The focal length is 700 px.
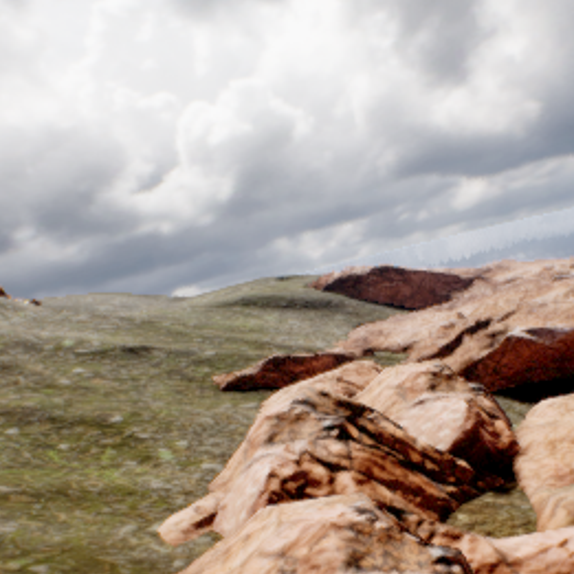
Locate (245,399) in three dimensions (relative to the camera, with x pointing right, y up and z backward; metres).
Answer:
(-3.68, -10.59, -64.41)

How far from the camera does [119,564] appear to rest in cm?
3258

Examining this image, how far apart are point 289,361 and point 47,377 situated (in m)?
22.0

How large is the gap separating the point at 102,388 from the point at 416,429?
29.6 m

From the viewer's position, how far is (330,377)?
2501 inches

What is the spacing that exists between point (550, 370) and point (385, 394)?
23933mm

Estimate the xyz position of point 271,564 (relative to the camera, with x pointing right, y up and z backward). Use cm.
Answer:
(-62, -1045, -2515)

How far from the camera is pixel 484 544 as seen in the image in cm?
3315

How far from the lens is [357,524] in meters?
25.2

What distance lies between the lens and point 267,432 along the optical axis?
4117 centimetres

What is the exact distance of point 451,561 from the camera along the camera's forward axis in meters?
24.2

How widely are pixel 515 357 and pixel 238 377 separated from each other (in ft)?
88.1

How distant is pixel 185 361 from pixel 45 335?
49.9 feet

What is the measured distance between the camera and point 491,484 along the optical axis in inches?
1724

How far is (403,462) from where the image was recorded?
40.0m

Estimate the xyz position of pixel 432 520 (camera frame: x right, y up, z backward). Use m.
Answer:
(8.14, -13.10, -37.16)

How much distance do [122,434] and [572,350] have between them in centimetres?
4425

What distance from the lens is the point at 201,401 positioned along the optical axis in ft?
205
